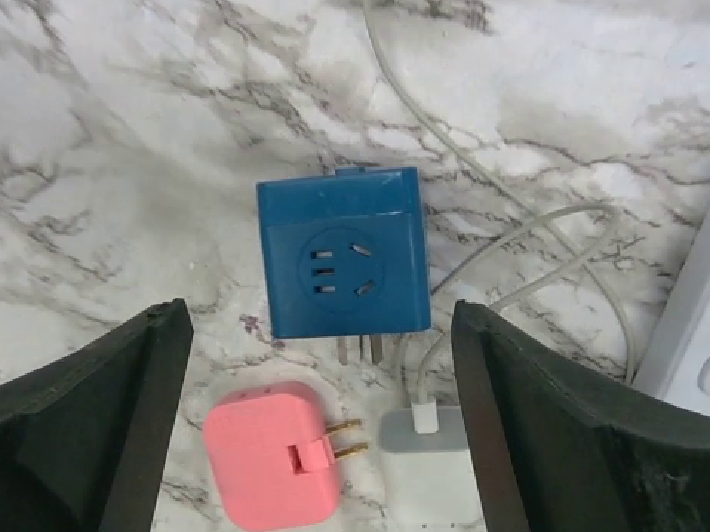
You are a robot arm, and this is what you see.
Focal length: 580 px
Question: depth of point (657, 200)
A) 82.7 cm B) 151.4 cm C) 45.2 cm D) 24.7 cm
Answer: D) 24.7 cm

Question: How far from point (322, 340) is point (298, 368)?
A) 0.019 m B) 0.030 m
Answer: A) 0.019 m

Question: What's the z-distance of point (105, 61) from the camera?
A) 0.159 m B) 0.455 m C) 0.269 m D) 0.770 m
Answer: C) 0.269 m

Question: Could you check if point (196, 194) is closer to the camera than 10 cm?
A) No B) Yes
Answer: A) No

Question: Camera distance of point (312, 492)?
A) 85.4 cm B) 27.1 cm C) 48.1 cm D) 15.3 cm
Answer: B) 27.1 cm

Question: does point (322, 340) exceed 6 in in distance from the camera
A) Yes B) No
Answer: A) Yes

